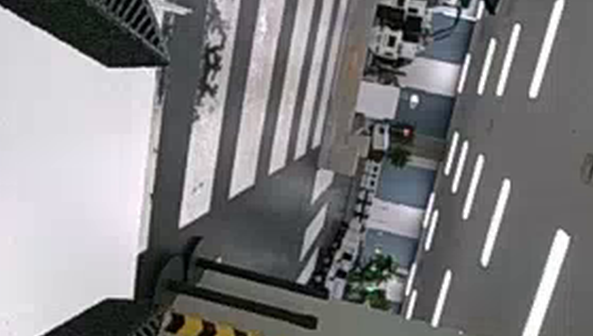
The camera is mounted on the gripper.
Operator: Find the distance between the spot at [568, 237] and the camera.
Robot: The depth is 3.740 metres.
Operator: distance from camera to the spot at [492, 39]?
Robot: Roughly 10.142 metres.
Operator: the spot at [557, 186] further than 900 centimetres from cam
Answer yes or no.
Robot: no
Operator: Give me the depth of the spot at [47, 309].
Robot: Maybe 0.536 metres.
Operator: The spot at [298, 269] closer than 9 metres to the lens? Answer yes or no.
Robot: yes
